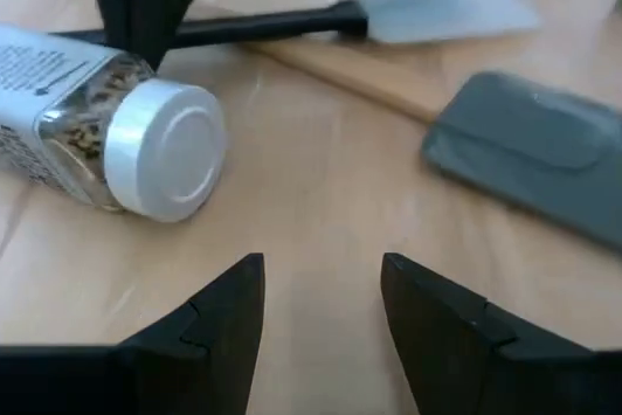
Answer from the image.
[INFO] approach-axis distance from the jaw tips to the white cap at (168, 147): 0.8 inches
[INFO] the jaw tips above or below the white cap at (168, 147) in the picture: below
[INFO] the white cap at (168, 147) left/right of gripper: left
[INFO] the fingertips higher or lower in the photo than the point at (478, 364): higher
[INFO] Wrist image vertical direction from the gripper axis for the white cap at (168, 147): up
